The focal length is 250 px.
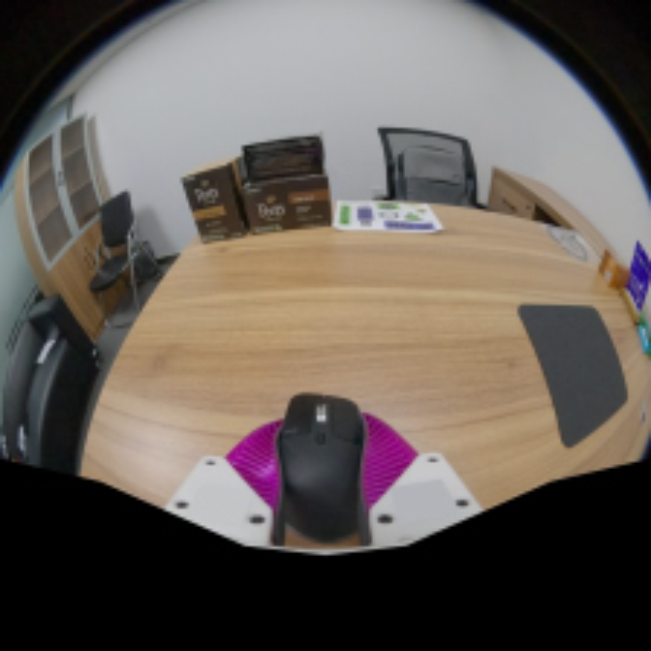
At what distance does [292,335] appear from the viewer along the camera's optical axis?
271 millimetres

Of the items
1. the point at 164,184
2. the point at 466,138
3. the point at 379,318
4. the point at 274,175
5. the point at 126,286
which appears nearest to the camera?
the point at 379,318

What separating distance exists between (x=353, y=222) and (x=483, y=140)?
1517 millimetres

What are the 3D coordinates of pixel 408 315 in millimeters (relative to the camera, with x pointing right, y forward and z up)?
(93, 277, 10)

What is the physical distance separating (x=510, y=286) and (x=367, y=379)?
0.265 m

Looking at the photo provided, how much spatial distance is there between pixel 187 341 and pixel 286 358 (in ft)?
0.434

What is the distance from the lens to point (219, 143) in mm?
1223

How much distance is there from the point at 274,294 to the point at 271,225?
0.177 metres

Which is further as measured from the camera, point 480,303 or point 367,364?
point 480,303

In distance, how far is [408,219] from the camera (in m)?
0.437

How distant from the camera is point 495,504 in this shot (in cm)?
12.9

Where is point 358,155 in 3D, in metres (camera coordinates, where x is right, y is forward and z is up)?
(0.203, 1.301, 1.037)

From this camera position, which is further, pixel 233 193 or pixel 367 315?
pixel 233 193

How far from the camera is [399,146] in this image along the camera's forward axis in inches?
31.02

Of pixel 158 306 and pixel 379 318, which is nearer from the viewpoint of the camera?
pixel 379 318

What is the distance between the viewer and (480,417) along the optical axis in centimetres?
18.8

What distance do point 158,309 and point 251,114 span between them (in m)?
1.488

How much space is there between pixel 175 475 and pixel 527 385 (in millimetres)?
359

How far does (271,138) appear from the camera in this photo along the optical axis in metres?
1.225

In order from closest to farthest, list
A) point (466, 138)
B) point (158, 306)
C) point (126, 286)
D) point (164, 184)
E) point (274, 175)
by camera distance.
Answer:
point (158, 306) → point (274, 175) → point (466, 138) → point (164, 184) → point (126, 286)

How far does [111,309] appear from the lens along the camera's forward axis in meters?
1.509

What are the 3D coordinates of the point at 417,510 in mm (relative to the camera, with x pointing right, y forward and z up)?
(31, 64, -62)

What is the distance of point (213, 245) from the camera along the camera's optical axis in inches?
17.04
